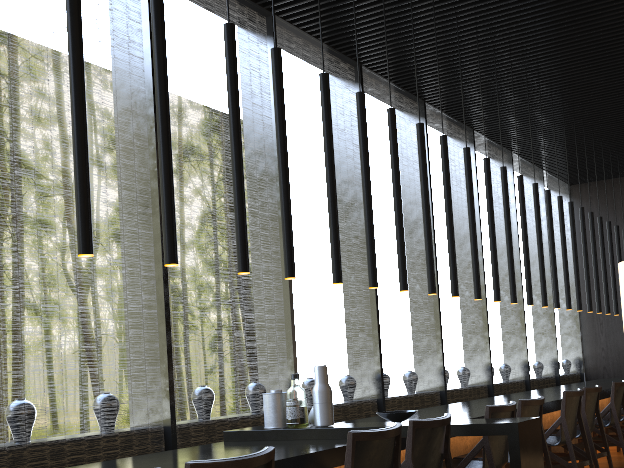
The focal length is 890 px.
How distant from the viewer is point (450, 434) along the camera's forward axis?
14.1 ft

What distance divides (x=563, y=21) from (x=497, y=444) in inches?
169

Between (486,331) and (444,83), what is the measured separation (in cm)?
316

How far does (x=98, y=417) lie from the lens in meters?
5.22

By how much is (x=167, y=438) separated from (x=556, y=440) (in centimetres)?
291

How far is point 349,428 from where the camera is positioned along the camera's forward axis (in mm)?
4674

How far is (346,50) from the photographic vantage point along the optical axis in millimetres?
8136

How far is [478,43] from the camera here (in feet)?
26.8

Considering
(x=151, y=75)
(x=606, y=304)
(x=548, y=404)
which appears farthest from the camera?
(x=606, y=304)

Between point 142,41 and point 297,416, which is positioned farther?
point 142,41

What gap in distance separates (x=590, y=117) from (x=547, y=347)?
376 cm

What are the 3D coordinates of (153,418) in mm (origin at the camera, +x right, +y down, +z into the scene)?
(-990, 1150, 5457)

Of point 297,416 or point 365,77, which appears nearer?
point 297,416

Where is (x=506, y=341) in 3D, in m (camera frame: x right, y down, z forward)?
(2.54, 1.40, 11.44)

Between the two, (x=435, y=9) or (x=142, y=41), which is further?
(x=435, y=9)

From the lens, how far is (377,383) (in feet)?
26.5

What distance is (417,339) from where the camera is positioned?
9.03 m

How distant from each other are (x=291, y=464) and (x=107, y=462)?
0.97 m

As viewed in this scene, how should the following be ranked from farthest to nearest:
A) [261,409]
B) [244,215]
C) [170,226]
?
[261,409]
[244,215]
[170,226]

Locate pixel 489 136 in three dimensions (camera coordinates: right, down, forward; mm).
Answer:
(2280, -1241, 11500)

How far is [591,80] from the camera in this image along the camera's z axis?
946cm

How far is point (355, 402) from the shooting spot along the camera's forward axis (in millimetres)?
7735

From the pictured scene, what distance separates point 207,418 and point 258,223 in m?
1.58
